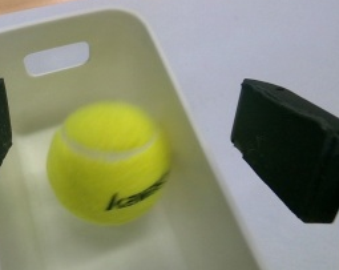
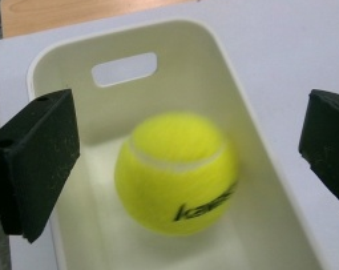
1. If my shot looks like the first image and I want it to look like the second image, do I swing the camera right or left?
Left.
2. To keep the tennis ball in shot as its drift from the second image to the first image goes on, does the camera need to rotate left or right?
Left.
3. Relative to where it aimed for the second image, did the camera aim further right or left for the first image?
Right.
